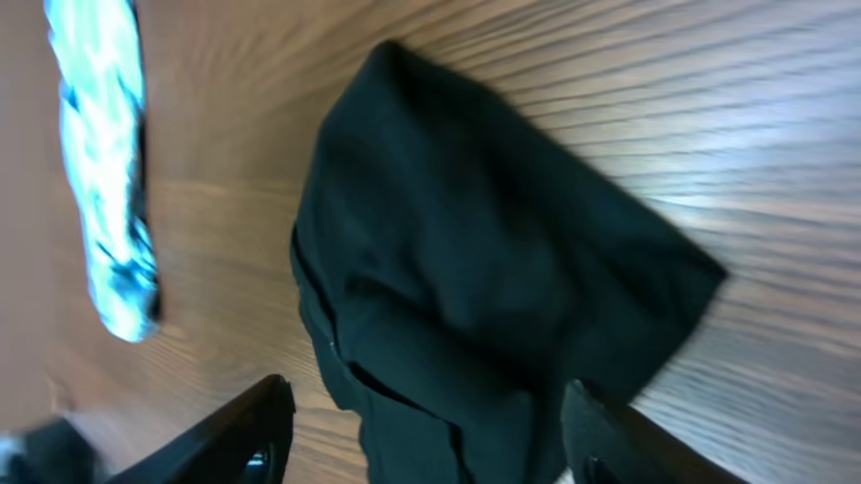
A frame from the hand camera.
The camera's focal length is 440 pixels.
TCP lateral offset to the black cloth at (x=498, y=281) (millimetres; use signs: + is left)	-29
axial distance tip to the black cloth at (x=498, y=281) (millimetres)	83
